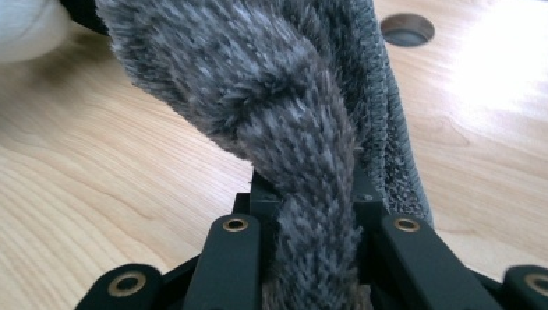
* **estimated depth of the spot at (282, 168):** 7.8 cm.
* **the spot at (144, 145) z-depth:** 24.6 cm.
* **the spot at (145, 151) range from camera:** 24.3 cm.
